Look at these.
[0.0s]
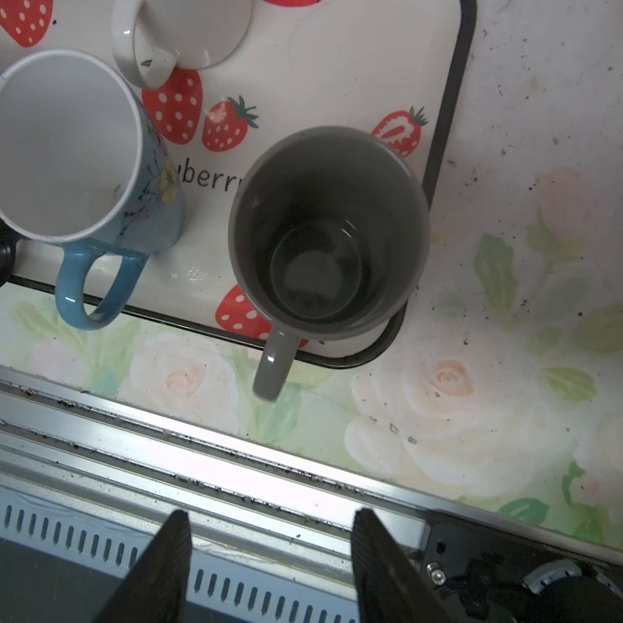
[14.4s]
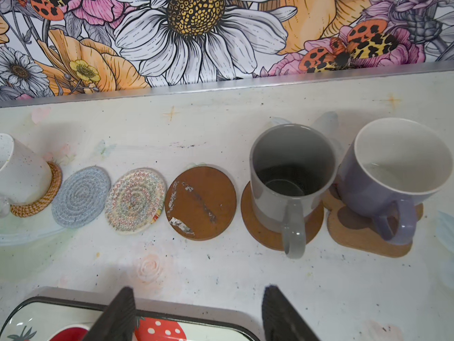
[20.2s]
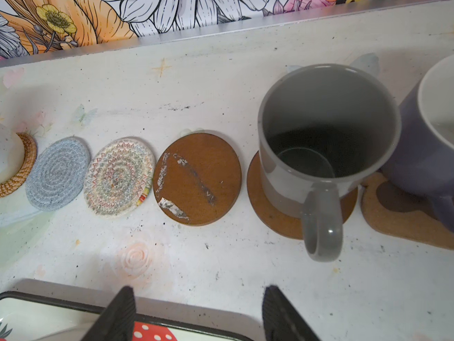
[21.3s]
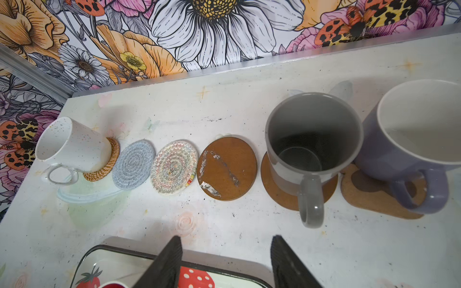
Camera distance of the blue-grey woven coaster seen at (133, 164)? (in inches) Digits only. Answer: 13.9
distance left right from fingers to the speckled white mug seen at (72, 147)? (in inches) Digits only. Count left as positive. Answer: 11.2
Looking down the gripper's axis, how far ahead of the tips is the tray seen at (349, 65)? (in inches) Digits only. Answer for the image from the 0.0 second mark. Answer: 9.3
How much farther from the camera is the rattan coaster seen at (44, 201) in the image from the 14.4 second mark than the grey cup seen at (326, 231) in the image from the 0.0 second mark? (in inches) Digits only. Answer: 7.0
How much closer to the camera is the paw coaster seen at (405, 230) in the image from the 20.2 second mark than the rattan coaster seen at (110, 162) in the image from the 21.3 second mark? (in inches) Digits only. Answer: 6.3
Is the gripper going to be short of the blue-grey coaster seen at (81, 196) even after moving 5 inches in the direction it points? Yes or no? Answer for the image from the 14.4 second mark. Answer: Yes.
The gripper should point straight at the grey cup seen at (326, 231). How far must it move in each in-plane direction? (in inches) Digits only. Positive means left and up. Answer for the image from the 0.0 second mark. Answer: (-1.7, 1.4)
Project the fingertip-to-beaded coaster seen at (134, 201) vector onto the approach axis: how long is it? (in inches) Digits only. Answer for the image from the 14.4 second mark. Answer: 10.0
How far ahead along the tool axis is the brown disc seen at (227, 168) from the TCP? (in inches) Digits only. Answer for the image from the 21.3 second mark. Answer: 7.0
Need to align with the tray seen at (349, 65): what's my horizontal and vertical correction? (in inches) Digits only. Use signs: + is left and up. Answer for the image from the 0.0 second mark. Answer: (-2.3, 5.2)
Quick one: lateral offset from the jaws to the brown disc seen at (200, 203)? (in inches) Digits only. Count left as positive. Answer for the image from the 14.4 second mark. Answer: -0.3
